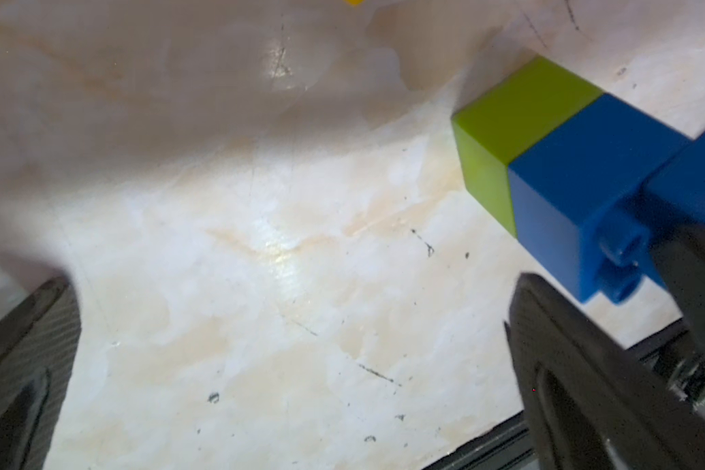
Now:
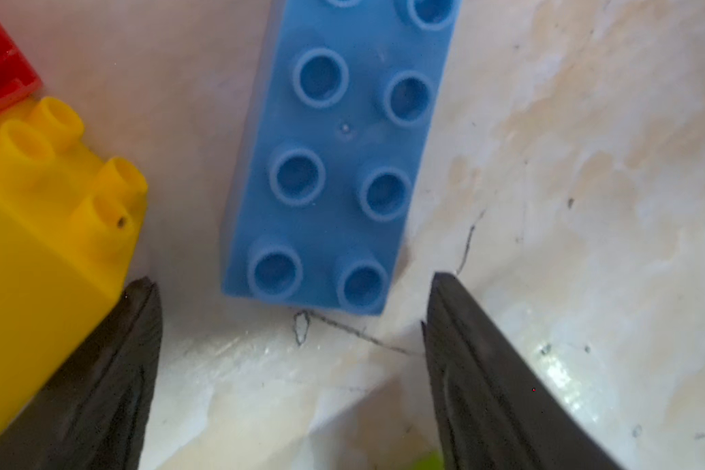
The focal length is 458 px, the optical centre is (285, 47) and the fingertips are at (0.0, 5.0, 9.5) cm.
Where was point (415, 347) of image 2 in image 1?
[583, 22]
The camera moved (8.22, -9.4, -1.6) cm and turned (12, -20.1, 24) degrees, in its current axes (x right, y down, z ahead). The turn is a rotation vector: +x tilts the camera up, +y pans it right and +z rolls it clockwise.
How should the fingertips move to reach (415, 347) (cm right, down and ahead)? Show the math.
Match in image 1: (583, 22)
Lens distortion: small
Without the rotation = (583, 22) rotated by (-12, 20.1, -24) degrees = (844, -78)
Parallax in x = 844 - 415 = 429 px
Pixels from centre = 844 - 285 = 559 px
Depth = (focal length * move right - pixels from centre * move ahead) / parallax = (458 * 8.22 - 559 * (-1.6)) / 429 = (3764.76 - (-894.4)) / 429 = 4659.16 / 429 = 10.9 cm
Right of the camera ~ 3.1 cm
Down from the camera ~ 6.7 cm
Offset = (right, down, depth) - fingertips = (3.1, 6.7, 10.9) - (0.0, 5.0, 9.5) = (3.1, 1.7, 1.4) cm
Would the fingertips close on that exact spot? no
